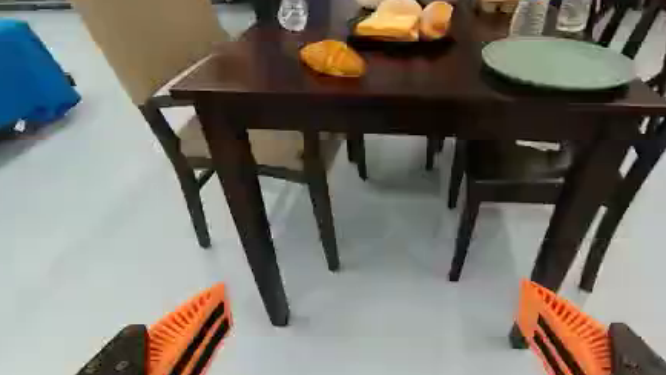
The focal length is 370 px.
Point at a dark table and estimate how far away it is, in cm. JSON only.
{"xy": [405, 96], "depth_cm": 57.5}
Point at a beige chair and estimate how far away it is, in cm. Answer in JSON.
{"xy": [148, 22], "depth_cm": 93.0}
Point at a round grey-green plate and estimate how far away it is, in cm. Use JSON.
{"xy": [562, 65], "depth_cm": 64.5}
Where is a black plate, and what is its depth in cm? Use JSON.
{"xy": [404, 40], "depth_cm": 73.8}
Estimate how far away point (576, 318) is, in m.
0.141
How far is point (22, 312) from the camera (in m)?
1.143
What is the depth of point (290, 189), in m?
1.571
